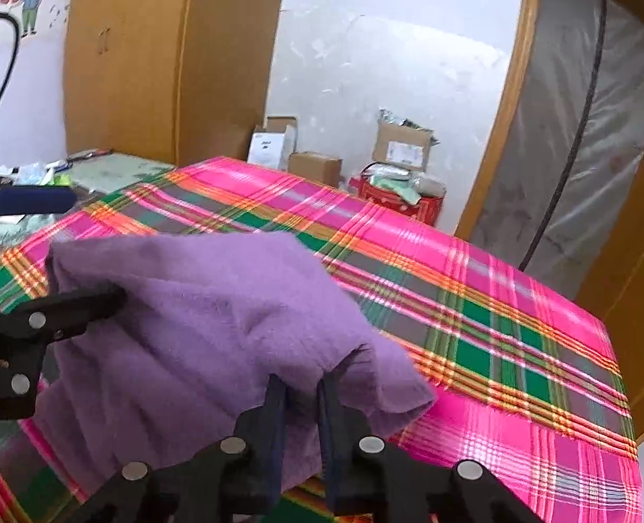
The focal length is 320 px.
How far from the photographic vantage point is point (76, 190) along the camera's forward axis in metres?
0.68

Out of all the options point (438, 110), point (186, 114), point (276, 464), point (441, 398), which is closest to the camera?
point (276, 464)

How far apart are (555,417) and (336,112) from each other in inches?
50.98

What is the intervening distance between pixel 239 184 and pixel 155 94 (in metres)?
0.70

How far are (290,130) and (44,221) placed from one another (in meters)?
1.02

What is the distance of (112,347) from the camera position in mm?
112

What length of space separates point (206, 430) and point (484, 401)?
222 mm

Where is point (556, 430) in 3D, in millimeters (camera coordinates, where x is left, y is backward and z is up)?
(-216, -200, -142)

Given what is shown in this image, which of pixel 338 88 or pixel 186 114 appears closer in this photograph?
pixel 186 114

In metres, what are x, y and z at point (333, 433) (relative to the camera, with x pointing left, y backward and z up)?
(-0.004, -0.077, -0.046)

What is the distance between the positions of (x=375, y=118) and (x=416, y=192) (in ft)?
1.30

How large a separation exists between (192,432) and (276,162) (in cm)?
128.1

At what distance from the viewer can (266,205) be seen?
0.43 meters

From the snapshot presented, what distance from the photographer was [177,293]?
125 millimetres

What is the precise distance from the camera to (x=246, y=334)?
0.395ft

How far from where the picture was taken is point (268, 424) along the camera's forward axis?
8.1cm

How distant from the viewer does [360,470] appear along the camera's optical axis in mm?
64

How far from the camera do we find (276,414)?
0.09 m

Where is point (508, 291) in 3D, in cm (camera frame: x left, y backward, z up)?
(-25.2, -37.8, -3.3)

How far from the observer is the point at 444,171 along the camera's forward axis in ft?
3.90

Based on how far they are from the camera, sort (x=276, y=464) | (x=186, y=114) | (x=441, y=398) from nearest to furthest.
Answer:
(x=276, y=464)
(x=441, y=398)
(x=186, y=114)

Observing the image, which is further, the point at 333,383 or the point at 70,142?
the point at 70,142

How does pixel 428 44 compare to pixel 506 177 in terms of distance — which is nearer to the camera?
pixel 428 44
